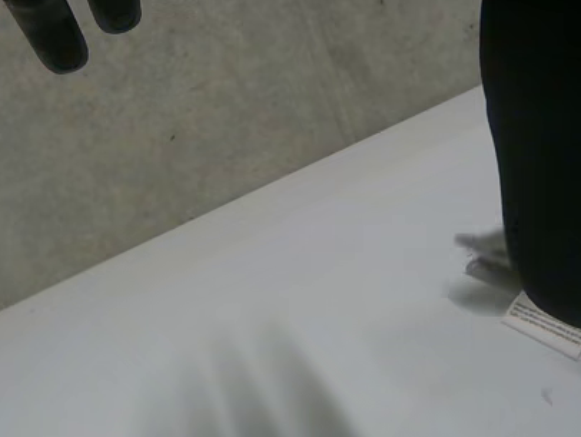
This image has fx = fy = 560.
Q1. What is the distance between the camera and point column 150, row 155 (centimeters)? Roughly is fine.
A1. 66

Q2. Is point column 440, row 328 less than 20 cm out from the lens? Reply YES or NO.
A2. NO

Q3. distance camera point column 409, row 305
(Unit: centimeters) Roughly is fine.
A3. 32

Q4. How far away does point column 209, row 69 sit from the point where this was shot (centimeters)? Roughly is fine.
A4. 66

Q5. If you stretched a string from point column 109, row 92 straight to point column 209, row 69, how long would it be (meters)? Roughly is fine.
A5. 0.12

